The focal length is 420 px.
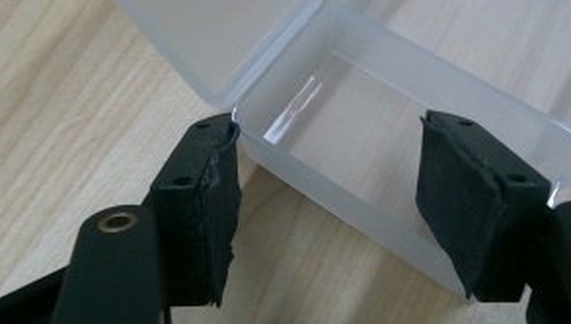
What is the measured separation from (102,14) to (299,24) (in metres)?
0.062

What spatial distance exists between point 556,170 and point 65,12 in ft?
0.489

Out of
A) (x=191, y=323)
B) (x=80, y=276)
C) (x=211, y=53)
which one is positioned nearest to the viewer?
(x=80, y=276)

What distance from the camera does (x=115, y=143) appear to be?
0.117m

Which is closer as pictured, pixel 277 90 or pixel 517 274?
pixel 517 274

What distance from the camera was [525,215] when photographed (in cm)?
6.6

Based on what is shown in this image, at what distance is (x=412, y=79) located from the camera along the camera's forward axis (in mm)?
120

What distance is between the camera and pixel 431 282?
0.100 m

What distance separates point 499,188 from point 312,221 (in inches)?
1.97

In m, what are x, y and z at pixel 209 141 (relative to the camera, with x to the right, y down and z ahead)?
(-0.015, -0.004, 0.083)

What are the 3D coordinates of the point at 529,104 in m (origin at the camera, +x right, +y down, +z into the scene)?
(0.065, -0.015, 0.109)

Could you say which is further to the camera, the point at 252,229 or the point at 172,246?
the point at 252,229

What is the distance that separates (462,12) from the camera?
13.1cm

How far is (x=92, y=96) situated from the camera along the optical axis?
12.3cm

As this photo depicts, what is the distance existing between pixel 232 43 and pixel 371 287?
3.14 inches

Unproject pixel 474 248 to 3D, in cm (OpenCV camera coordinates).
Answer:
(3.3, 1.5, 7.3)

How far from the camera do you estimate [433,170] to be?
0.087 metres

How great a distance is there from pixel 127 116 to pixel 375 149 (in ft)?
0.228

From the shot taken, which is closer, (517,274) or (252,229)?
(517,274)

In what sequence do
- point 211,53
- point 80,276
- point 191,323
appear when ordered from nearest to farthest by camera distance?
point 80,276 → point 191,323 → point 211,53

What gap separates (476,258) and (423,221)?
0.033 m

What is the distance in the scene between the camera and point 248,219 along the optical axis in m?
0.107

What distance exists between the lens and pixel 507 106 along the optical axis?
4.17 inches
